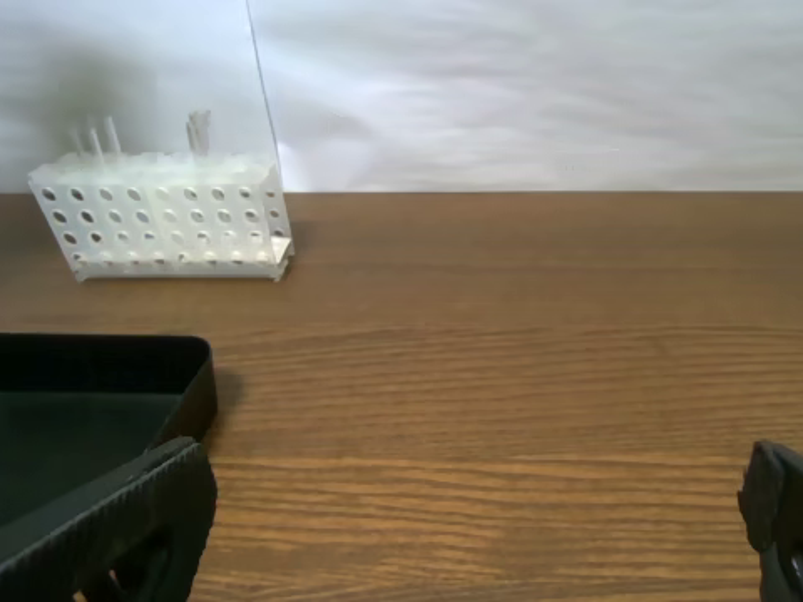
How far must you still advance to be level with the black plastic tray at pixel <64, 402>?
about 16.6 centimetres
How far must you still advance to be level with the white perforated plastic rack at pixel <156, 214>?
about 31.7 centimetres
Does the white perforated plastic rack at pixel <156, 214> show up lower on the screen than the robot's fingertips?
no
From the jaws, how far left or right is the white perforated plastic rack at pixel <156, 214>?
left: 27.8 centimetres
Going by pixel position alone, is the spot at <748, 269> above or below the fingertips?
above
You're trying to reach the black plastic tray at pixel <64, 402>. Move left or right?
left
